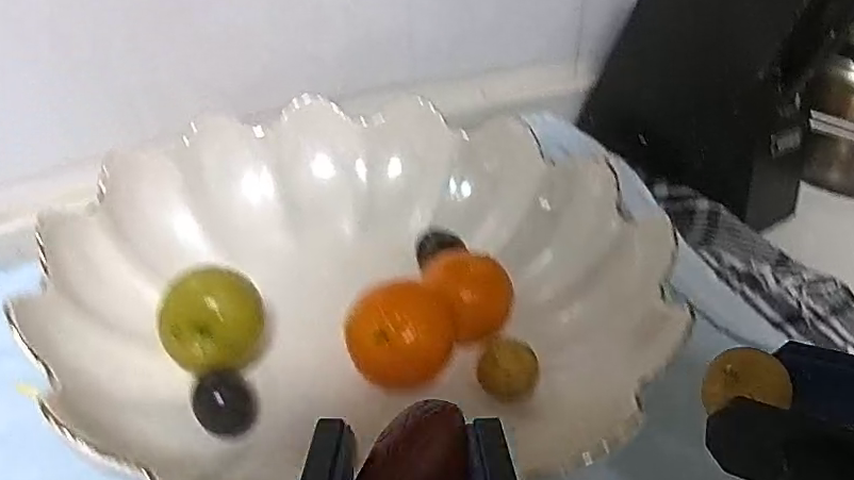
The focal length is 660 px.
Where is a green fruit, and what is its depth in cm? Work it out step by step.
Pixel: (210, 318)
Opposite edges: (158, 327), (263, 311)
Size in pixels = sqrt((263 - 158)**2 + (327 - 311)**2) = 106 px
Real size ~ 4.6 cm
Distance = focal length * real size / size in pixels = 660 * 4.6 / 106 = 28.6 cm
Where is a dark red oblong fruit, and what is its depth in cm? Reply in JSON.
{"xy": [411, 477], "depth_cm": 11.2}
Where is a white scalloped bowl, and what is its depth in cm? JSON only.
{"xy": [316, 203], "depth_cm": 37.3}
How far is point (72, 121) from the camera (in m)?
0.327
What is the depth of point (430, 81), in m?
0.443
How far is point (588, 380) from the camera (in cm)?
25.9
